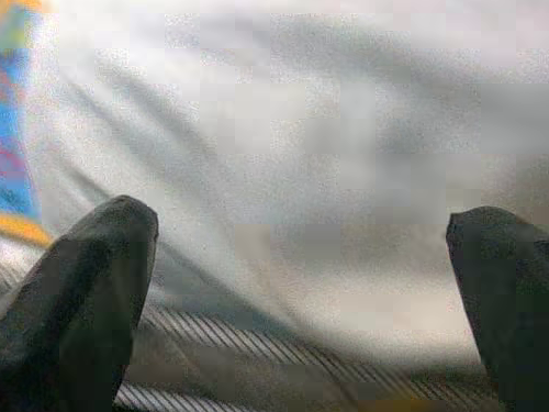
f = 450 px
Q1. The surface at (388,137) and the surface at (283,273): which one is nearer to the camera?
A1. That would be the surface at (388,137).

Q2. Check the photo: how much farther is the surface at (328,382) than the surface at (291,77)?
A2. About 10.0cm further away.

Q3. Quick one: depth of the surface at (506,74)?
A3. Close to 12.1cm.

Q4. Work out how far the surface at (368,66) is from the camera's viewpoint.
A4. Close to 13.4cm.

